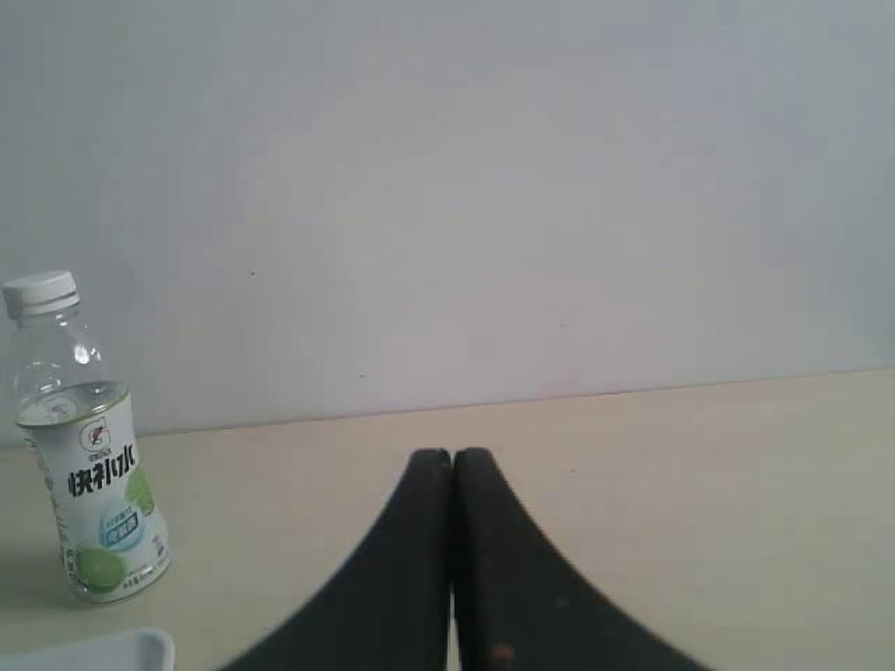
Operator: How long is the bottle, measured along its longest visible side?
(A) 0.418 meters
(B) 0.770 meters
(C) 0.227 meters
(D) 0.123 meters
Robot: C
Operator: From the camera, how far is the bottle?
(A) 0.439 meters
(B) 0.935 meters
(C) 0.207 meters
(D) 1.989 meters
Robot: A
